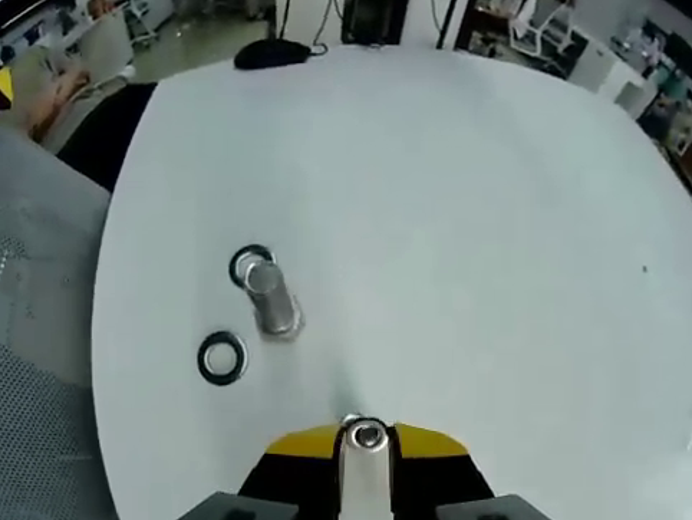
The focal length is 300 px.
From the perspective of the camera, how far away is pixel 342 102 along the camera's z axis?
0.32 meters

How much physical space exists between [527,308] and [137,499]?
0.34 meters

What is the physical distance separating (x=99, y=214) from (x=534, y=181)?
473 mm

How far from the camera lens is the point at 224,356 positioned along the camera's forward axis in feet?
0.60

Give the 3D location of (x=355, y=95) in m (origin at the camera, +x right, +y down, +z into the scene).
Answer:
(0.010, -0.202, 0.334)

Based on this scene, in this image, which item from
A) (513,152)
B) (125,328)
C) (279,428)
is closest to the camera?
(279,428)

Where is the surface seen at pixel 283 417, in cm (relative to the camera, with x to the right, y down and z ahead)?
(-3.9, 9.6, 16.7)

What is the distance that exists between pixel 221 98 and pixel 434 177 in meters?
0.28

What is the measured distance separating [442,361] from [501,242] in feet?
0.40

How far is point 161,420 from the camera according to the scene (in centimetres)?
15.7

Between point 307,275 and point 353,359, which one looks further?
point 307,275

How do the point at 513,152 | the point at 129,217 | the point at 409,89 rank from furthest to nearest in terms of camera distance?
the point at 409,89 > the point at 513,152 > the point at 129,217

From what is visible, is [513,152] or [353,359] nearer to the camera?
[353,359]

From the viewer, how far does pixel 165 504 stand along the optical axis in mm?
127

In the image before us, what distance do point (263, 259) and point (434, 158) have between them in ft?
0.63

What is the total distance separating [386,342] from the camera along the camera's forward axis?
194 millimetres

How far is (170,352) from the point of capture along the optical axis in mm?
181

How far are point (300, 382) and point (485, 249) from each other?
17.9 centimetres

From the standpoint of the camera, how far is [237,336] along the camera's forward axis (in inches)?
7.43

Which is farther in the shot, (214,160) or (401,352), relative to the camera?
(214,160)

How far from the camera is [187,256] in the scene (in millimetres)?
217

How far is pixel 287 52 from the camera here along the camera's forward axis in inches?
14.39

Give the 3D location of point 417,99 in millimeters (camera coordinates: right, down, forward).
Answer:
(87, -205, 340)
